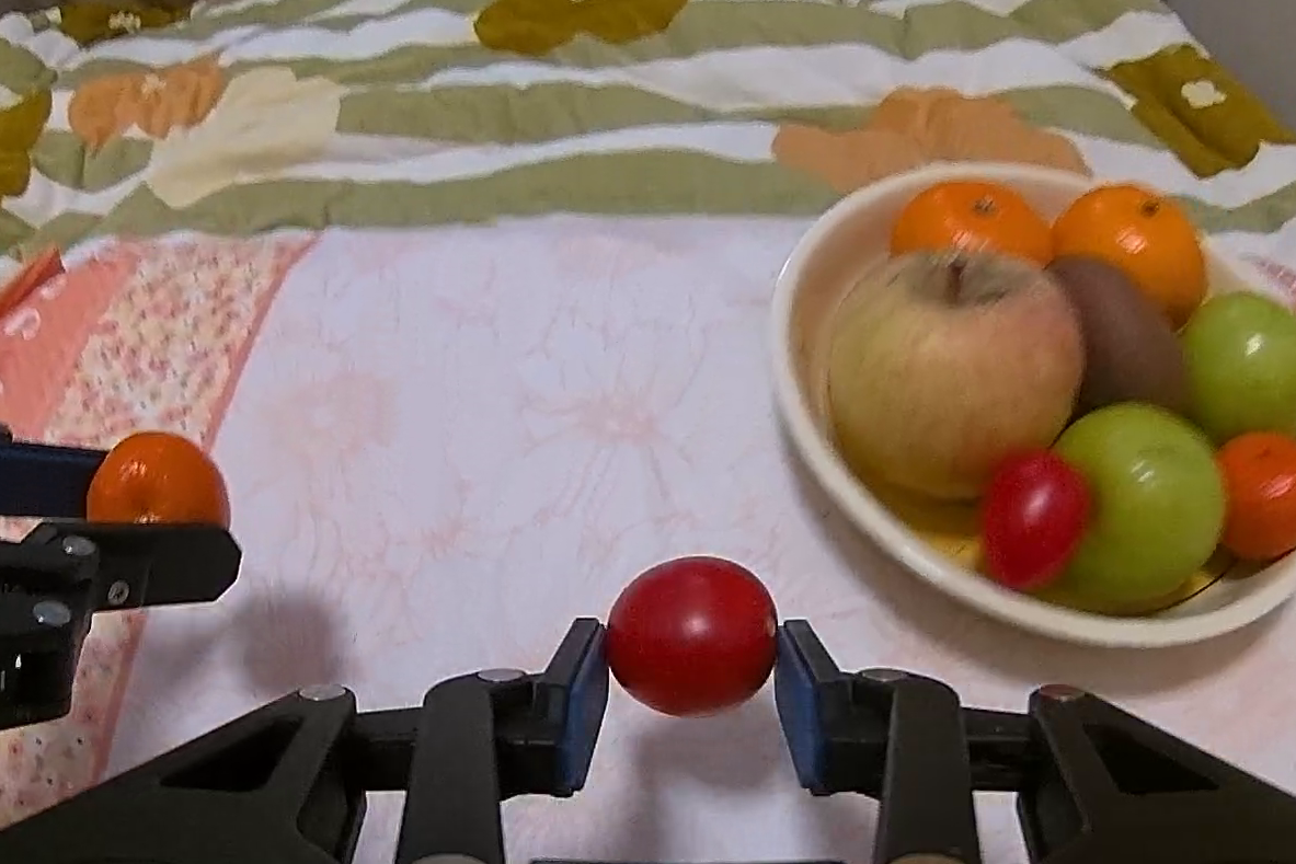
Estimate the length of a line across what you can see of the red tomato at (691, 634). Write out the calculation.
Real span ≈ 2.8 cm
Edges: (691, 557), (691, 715)
Apparent span = 715 − 557 = 158 px
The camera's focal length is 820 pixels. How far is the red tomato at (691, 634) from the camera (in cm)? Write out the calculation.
Distance from the camera = focal length × real span / apparent span = 820 × 2.8 / 158 = 14.5 cm
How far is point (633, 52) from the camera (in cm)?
75.0
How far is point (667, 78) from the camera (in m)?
0.728
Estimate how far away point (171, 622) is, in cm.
22.8
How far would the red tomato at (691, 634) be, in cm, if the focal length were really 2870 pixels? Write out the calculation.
Distance from the camera = focal length × real span / apparent span = 2870 × 2.8 / 158 = 50.9 cm
